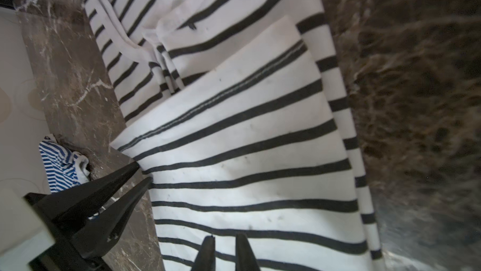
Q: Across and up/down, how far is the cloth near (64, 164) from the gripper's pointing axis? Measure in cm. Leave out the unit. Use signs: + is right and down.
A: [-29.2, 8.9]
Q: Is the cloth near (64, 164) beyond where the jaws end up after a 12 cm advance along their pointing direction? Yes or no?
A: Yes.
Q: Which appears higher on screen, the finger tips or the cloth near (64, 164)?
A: The cloth near (64, 164).
